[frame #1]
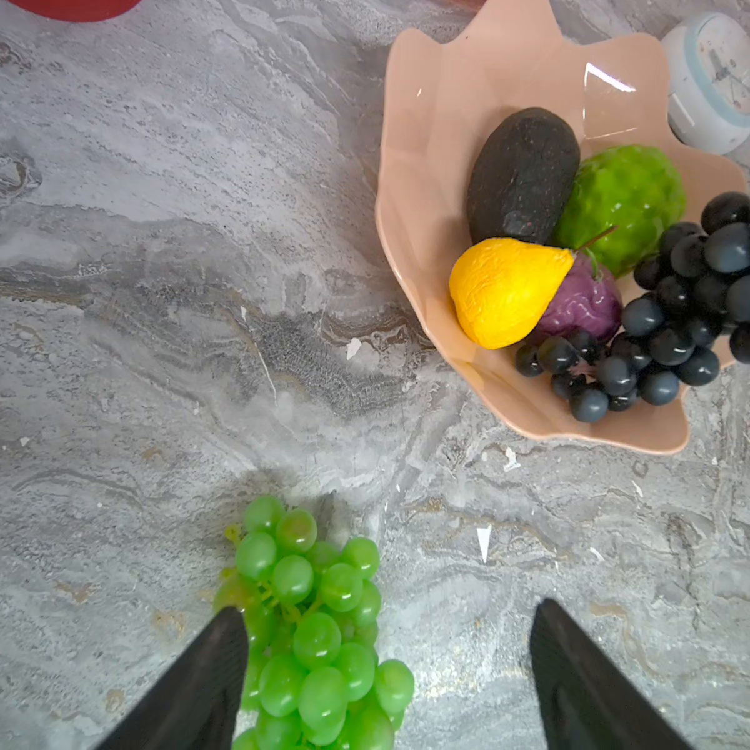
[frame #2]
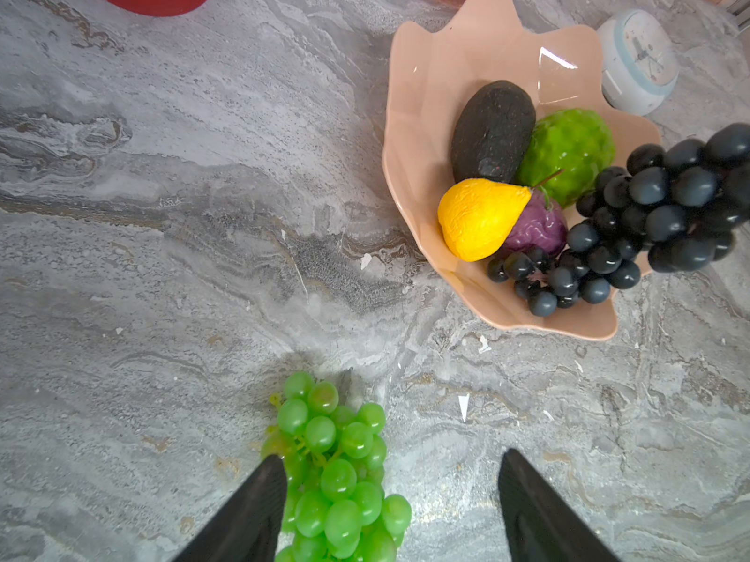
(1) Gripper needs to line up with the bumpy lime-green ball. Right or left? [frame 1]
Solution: Right.
